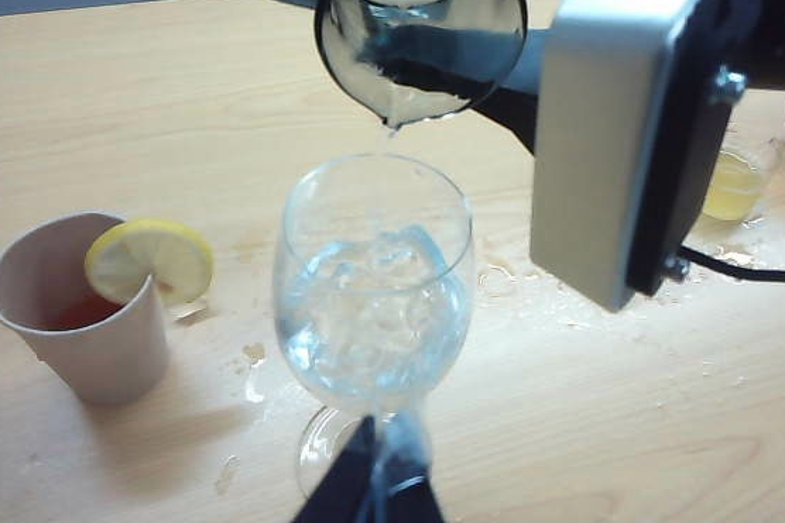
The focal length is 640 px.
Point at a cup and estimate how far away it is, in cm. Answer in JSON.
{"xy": [108, 347], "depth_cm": 31.5}
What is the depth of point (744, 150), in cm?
58.4
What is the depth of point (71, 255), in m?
0.349
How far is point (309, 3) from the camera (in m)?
0.186
